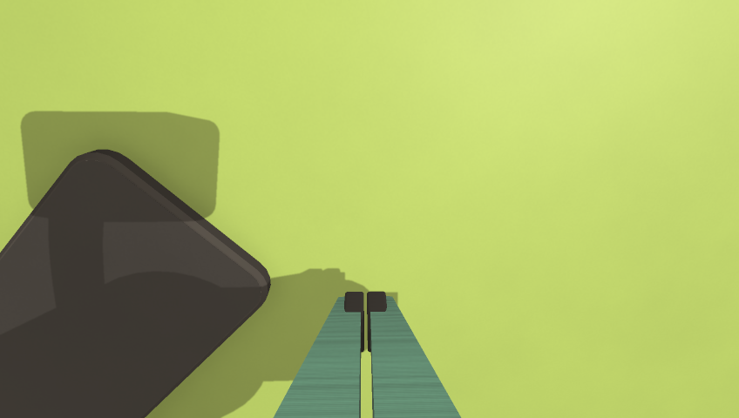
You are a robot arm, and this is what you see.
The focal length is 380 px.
Is the phone at (114, 294) more than 17 centimetres from where the picture was taken? (Y/N)
N

what is distance of the surface at (545, 174) to the camera
Round it.
about 13 centimetres

Work out which of the surface at (303, 270) and the surface at (675, 415) is closer to the camera.
the surface at (303, 270)

